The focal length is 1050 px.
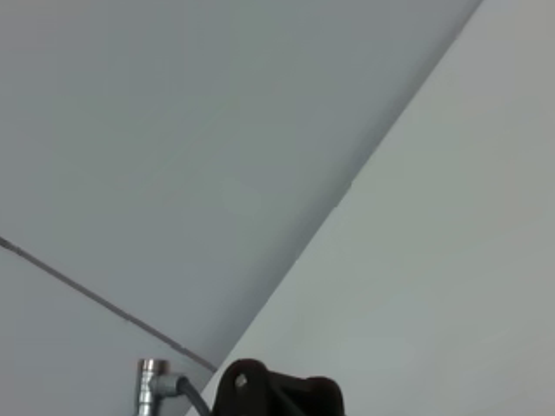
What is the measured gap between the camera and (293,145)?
2.513 ft

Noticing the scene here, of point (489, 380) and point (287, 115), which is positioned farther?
point (287, 115)

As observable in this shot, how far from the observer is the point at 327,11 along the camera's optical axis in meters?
0.754

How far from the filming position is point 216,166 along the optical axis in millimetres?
748

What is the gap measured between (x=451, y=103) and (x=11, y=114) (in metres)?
0.290

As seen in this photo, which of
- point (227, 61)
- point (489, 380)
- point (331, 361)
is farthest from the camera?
point (227, 61)

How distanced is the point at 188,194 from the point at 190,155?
28 mm

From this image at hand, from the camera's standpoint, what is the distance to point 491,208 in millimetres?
603

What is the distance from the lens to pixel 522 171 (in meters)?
0.601

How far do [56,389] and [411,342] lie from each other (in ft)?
0.922

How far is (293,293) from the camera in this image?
71.8 centimetres

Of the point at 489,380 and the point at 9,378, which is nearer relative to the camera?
the point at 489,380

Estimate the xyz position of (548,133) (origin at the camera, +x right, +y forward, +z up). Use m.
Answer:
(0.154, 0.602, 0.043)

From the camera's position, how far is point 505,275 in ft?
1.840

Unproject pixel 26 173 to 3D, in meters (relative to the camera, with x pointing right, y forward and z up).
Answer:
(-0.167, 0.697, 0.023)

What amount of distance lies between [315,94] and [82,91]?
0.171m

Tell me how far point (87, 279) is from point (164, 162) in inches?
3.82

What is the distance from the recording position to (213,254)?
2.502 ft

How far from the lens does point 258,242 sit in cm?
77.4

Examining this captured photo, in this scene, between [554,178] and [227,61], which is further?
[227,61]

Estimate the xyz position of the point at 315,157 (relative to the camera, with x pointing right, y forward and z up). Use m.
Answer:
(0.028, 0.774, 0.037)

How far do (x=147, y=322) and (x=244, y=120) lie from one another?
0.528 ft

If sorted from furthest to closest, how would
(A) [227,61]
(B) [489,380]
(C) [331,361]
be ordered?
(A) [227,61]
(C) [331,361]
(B) [489,380]
